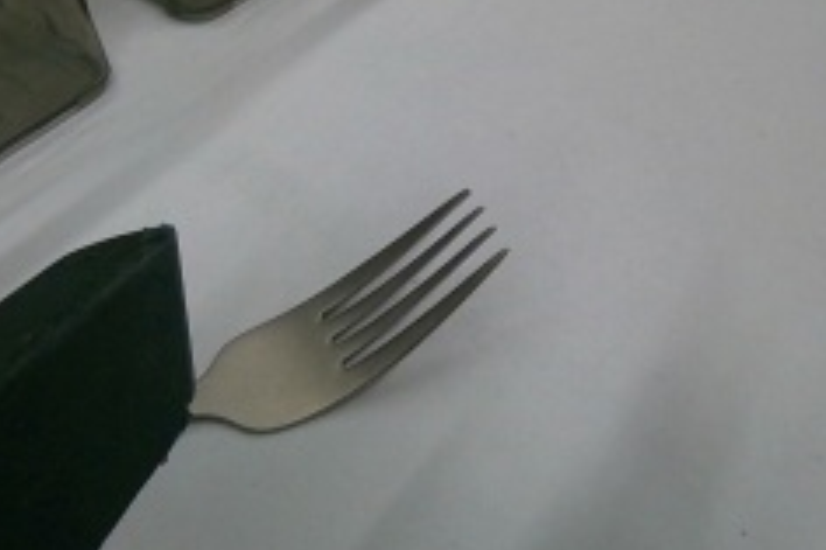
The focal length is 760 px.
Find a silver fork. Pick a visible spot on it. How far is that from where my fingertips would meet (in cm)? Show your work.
Where the fingertips would meet: pixel (558, 246), depth ≈ 11.2 cm
Silver fork: pixel (302, 362), depth ≈ 14.8 cm
Forward = object depth - fingertip depth = 14.8 - 11.2 = 3.6 cm
Right of the fingertips ≈ -4.7 cm
Down from the fingertips ≈ 2.5 cm
Straight-line distance = √(forward² + right² + down²) = √(3.6² + (-4.7)² + 2.5²) = 6.4 cm
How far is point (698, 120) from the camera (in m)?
0.207
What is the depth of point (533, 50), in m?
0.219
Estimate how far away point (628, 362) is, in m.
0.157
